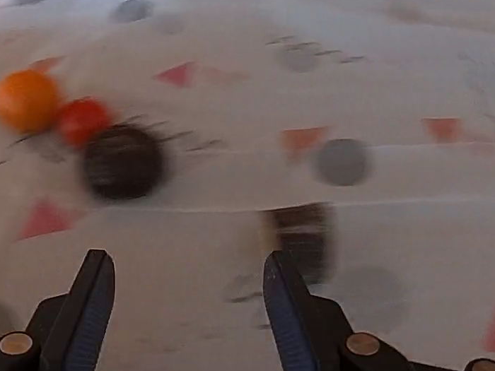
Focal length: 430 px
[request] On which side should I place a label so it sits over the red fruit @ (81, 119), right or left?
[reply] left
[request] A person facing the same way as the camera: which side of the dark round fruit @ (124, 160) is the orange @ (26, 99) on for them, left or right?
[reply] left
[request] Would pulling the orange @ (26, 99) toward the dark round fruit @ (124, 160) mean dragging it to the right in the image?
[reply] yes
